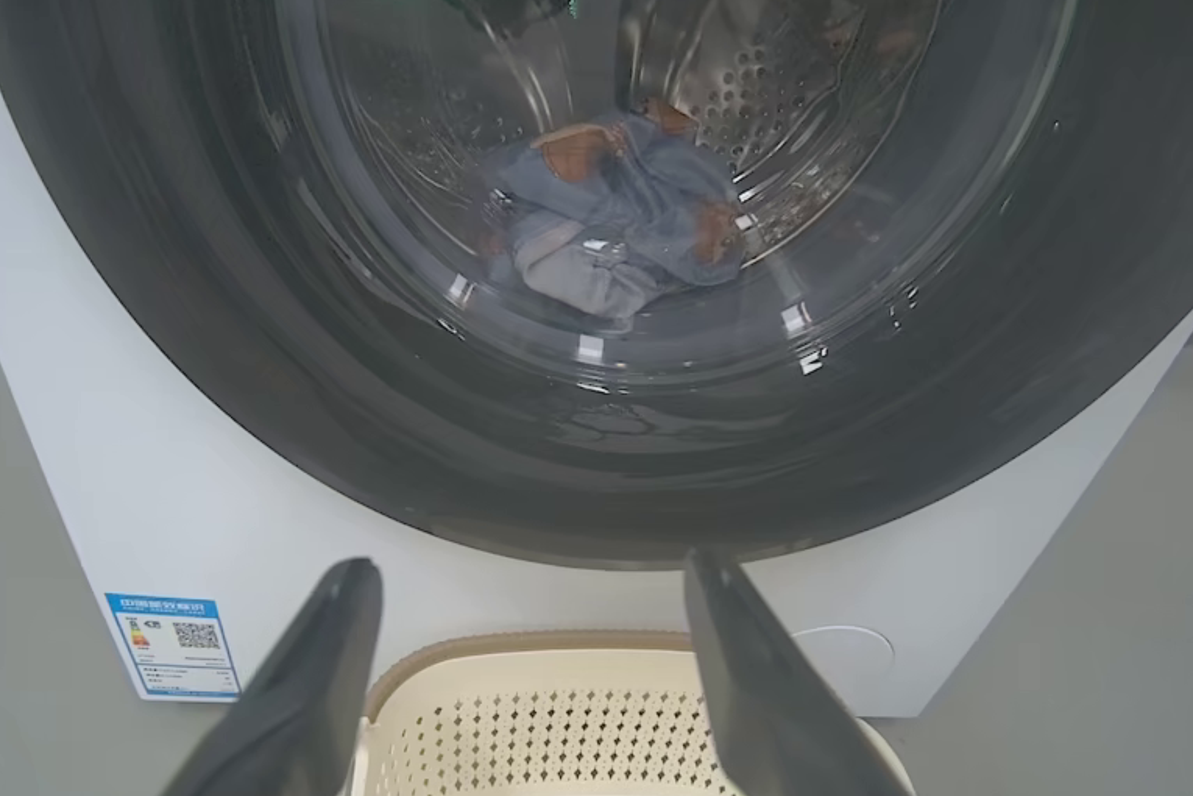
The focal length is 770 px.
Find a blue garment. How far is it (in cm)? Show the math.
Position in the image: (599, 230)
Endpoints: (507, 254), (731, 180)
Span in the image = √((731 − 507)² + (254 − 180)²) = 236 px
Actual span ≈ 13.1 cm
Distance from the camera = focal length × actual span / span in the image = 770 × 13.1 / 236 = 42.7 cm
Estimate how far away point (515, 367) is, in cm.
36.4
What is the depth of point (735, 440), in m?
0.364
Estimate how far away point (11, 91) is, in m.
0.262
